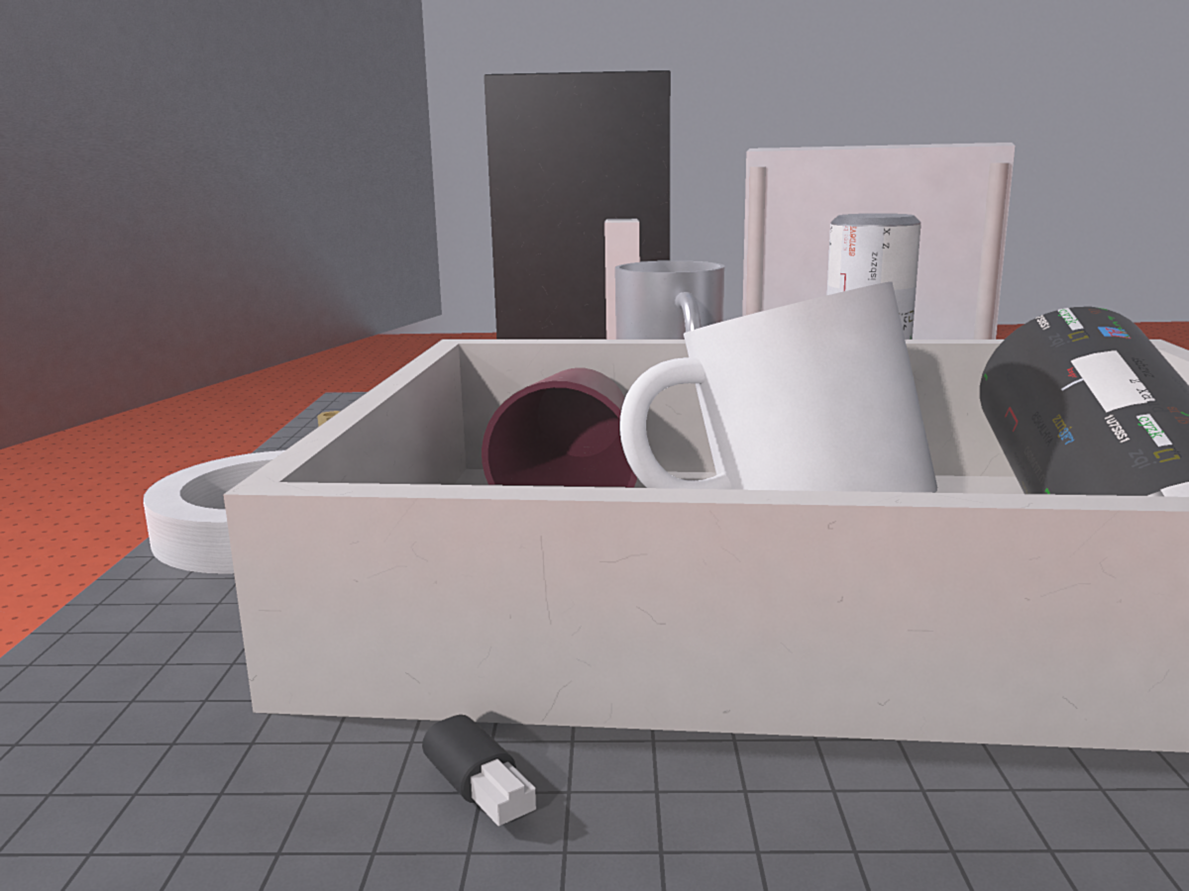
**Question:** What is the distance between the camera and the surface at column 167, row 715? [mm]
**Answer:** 312

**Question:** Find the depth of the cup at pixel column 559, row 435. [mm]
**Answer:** 516

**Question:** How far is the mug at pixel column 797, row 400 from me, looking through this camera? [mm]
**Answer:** 347

